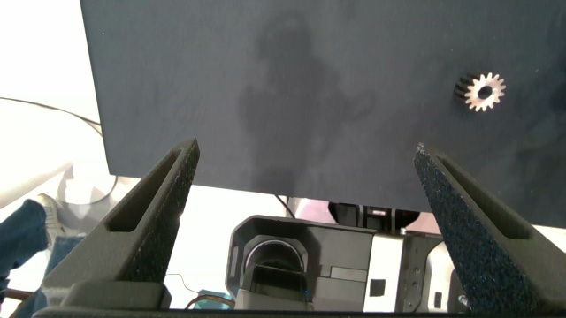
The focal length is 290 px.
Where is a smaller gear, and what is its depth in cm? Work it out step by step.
Location: (480, 87)
Edge pixels: (480, 72), (480, 109)
Span in pixels = 109 - 72 = 37 px
True span ≈ 4.1 cm
Depth = focal length × true span / span in pixels = 290 × 4.1 / 37 = 32.1 cm
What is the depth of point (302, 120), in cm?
35.7
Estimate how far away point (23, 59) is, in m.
1.079
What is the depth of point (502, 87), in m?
0.310
